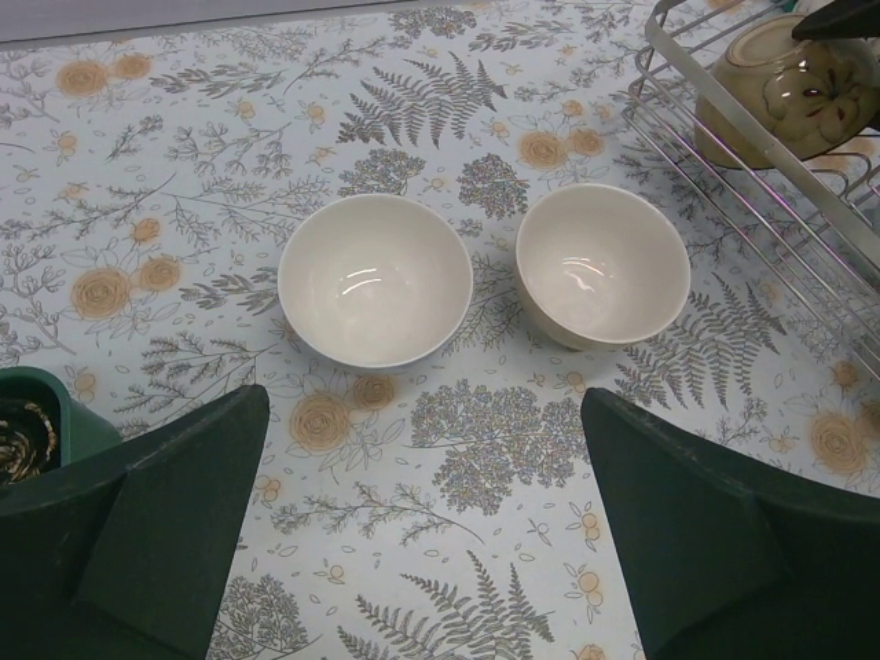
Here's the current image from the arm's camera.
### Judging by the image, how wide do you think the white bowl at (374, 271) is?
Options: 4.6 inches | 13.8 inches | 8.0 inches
4.6 inches

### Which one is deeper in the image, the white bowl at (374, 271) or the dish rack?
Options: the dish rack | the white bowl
the dish rack

